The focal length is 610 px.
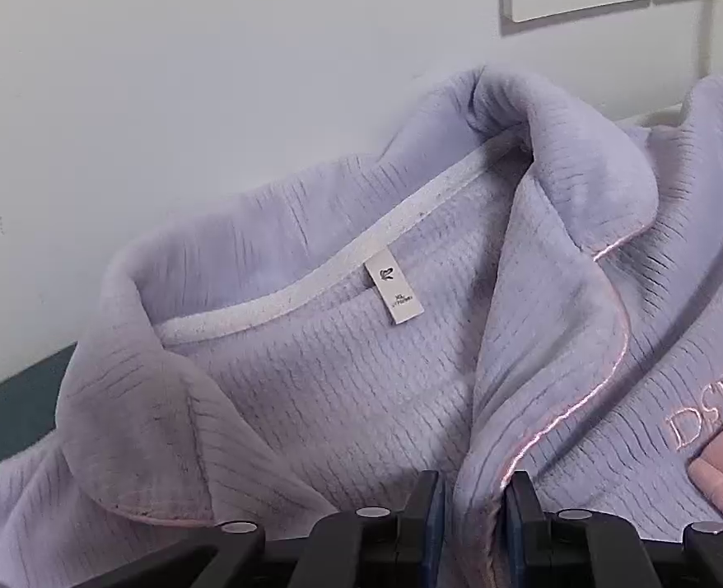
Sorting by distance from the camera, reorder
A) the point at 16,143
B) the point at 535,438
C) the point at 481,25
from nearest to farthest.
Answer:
the point at 535,438 → the point at 16,143 → the point at 481,25

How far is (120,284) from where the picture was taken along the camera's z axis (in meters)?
0.19

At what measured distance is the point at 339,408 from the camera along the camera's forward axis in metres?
0.19

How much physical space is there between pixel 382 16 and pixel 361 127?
4.7 cm

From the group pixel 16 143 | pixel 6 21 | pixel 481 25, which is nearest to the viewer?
pixel 6 21

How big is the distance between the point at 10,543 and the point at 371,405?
127 mm

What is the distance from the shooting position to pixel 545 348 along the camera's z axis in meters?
0.16

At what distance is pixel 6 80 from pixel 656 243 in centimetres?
23.1

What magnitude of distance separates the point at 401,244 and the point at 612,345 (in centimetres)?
9.2

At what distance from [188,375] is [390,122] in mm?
138

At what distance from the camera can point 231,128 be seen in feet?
0.74

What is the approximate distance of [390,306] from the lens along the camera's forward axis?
204mm

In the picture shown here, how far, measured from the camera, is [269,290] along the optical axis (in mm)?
225

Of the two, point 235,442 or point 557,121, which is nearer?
point 235,442

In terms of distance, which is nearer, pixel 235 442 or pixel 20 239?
pixel 235 442

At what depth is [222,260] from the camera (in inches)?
8.79

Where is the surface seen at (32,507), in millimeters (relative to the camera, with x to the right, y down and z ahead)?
(-108, 64, 168)

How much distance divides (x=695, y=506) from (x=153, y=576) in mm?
138

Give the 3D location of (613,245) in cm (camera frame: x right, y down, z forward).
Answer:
(8.1, -1.7, 18.8)

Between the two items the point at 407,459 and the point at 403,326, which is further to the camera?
the point at 403,326

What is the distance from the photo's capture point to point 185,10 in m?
0.19

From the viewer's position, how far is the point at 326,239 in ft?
0.77

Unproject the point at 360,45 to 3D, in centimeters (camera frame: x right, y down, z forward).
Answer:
(-0.3, -9.4, 22.2)
